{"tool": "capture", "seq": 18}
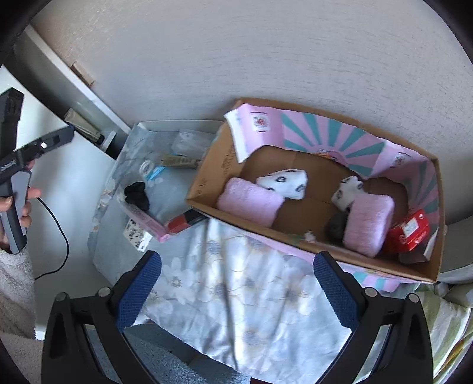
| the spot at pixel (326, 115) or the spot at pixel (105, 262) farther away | The spot at pixel (105, 262) |
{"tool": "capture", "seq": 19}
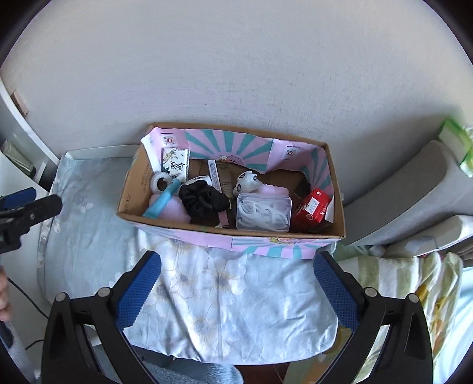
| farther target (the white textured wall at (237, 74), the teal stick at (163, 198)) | The teal stick |
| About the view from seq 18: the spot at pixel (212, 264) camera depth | 10.4 inches |
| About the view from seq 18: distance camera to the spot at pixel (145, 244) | 12.3 inches |
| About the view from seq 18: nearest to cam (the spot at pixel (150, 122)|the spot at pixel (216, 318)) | The spot at pixel (216, 318) |
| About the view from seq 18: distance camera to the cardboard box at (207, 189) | 9.2 inches |
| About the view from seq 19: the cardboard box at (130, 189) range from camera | 9.2 inches |
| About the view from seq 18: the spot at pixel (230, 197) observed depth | 9.7 inches |
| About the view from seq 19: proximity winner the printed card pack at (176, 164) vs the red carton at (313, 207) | The red carton |
